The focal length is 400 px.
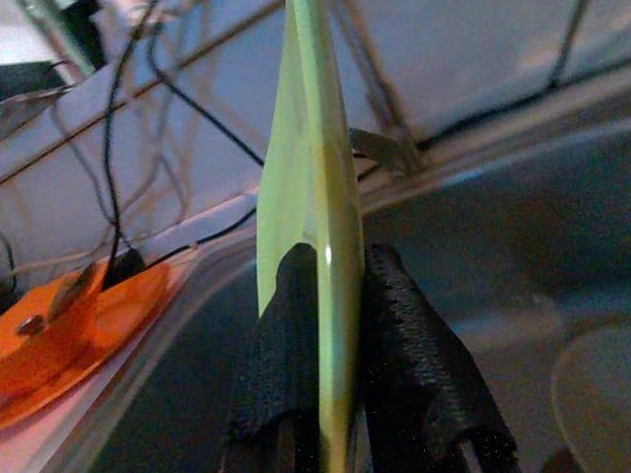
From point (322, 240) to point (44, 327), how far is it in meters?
0.380

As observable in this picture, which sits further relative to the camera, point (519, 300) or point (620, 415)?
point (519, 300)

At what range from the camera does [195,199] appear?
51.5cm

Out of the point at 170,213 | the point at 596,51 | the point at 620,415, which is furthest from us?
the point at 170,213

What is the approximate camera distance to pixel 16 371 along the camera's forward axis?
1.157 ft

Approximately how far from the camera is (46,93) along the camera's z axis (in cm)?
45.6

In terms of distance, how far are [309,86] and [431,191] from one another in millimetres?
310

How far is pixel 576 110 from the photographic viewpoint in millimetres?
338

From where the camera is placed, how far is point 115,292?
1.478 feet

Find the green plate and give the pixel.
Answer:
(307, 187)

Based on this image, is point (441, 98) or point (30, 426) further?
point (441, 98)

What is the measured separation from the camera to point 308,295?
0.070 metres

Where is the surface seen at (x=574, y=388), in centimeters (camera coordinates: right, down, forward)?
(22.0, 13.6, 32.9)

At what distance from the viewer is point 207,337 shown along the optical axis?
1.247 feet

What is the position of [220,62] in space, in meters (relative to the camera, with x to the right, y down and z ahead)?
(-0.101, -0.176, 0.413)

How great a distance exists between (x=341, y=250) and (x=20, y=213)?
660 mm

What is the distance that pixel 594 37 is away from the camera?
1.176ft

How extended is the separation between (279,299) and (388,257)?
0.079ft
